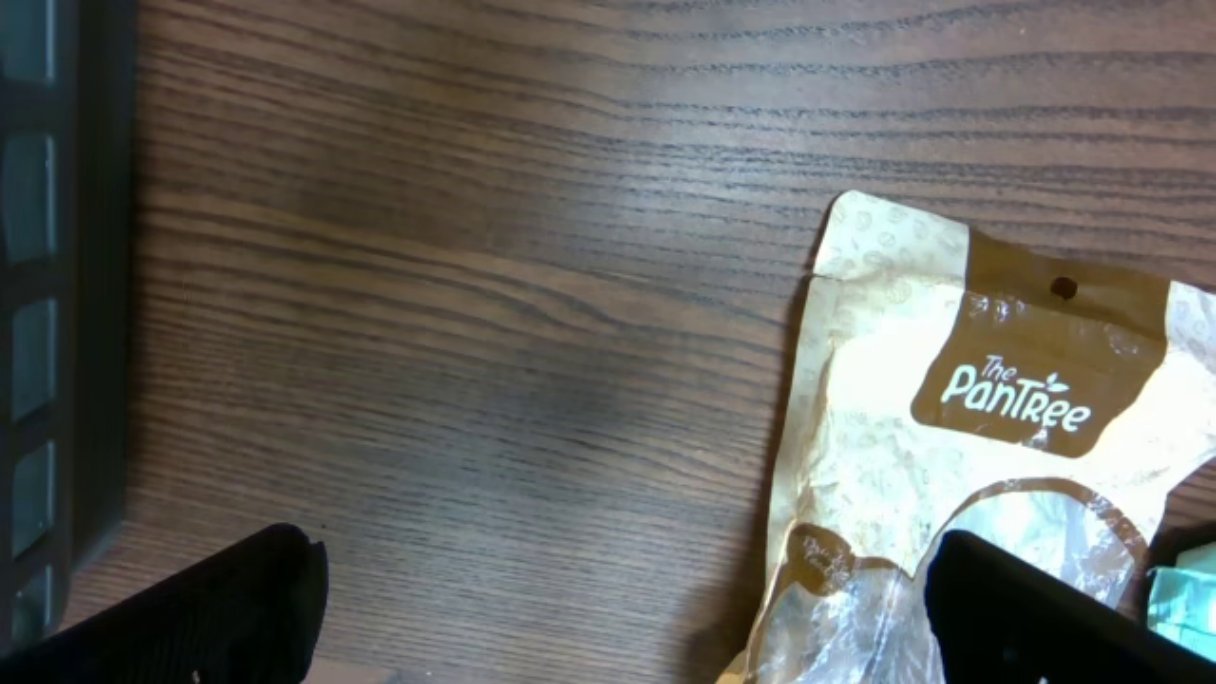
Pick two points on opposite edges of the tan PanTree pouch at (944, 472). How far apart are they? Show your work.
Physical size: about 13.4 cm
Opposite edges: (783, 436), (1157, 521)
Size in pixels = sqrt((1157 - 783)^2 + (521 - 436)^2) = 384 px
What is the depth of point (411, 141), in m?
0.178
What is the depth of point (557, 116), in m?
0.178
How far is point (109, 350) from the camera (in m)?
0.186
